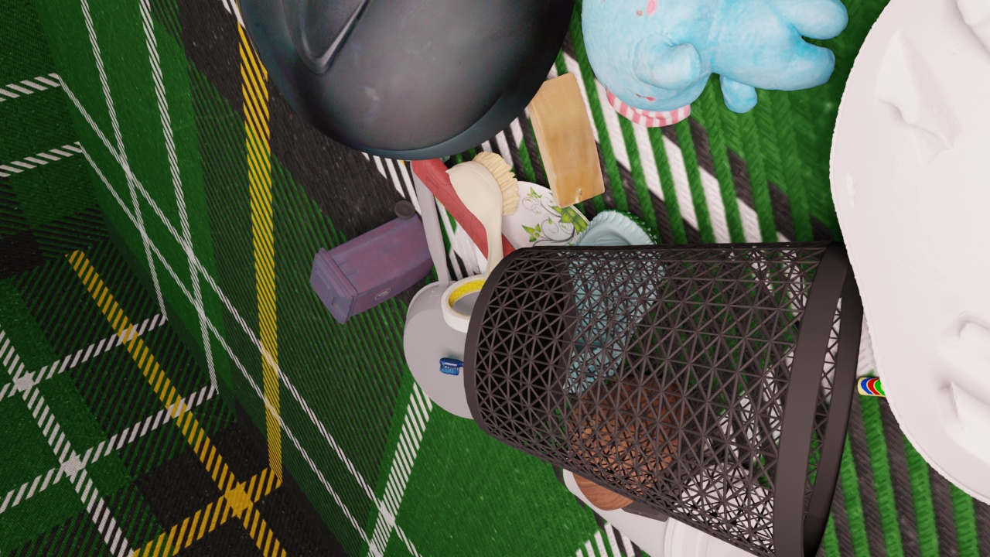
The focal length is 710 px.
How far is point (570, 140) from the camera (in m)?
0.65
